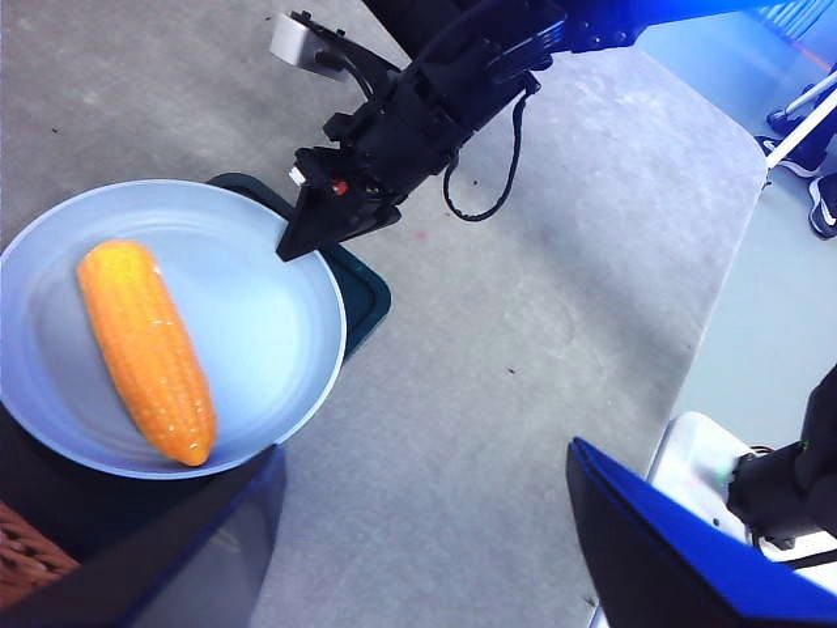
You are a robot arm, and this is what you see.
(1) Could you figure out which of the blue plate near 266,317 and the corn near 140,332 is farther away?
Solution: The blue plate, it's more distant.
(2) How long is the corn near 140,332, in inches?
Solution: Best guess, 5.5 inches.
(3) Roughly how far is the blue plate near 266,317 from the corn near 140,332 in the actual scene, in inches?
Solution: approx 3.5 inches
